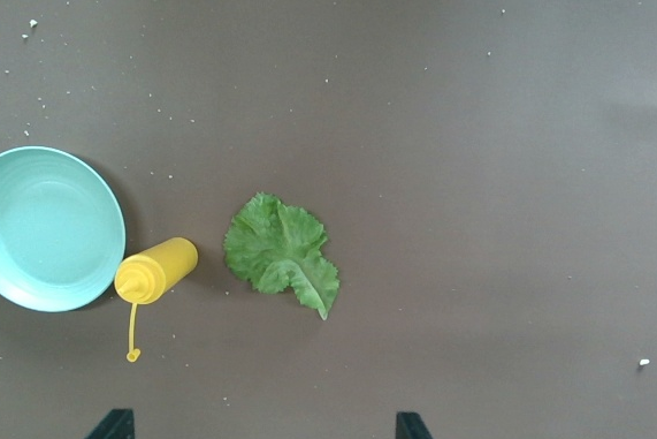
> To set a cup at the far right of the pair in the image, next to which object should it go, the yellow squeeze bottle at (x=146, y=274) or the green lettuce leaf?
[A] the green lettuce leaf
[B] the yellow squeeze bottle
[A] the green lettuce leaf
> Which direction, as seen by the camera, would carry the green lettuce leaf toward the yellow squeeze bottle at (x=146, y=274) rather than away from it: right or left?
[A] right
[B] left
[B] left
